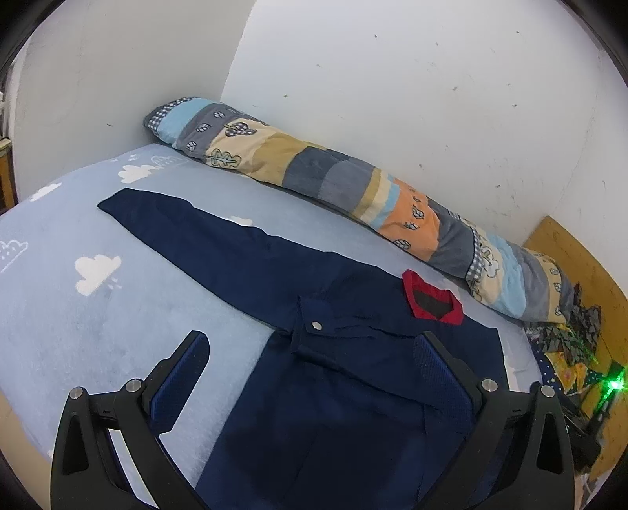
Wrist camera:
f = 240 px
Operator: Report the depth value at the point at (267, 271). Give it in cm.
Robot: 42.1cm
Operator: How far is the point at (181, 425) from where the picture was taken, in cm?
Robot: 19.3cm
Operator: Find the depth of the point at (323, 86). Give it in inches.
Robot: 35.9in
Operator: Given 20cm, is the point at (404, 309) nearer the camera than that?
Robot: Nope
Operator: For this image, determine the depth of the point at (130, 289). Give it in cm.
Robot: 29.2cm
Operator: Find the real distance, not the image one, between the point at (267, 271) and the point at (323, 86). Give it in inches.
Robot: 38.8in
